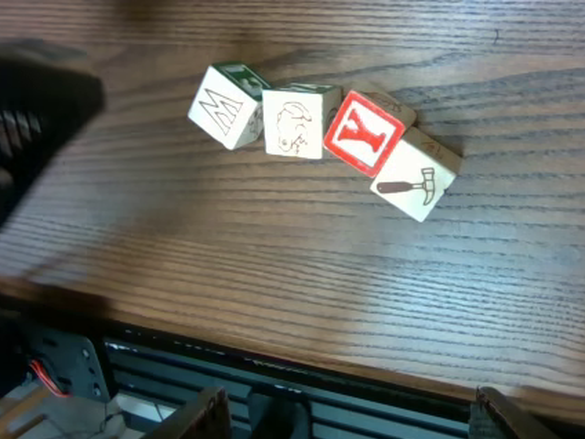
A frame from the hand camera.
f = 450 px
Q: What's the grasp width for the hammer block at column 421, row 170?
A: 1.2 inches
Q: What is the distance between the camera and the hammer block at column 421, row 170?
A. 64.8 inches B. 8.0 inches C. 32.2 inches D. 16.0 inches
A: B. 8.0 inches
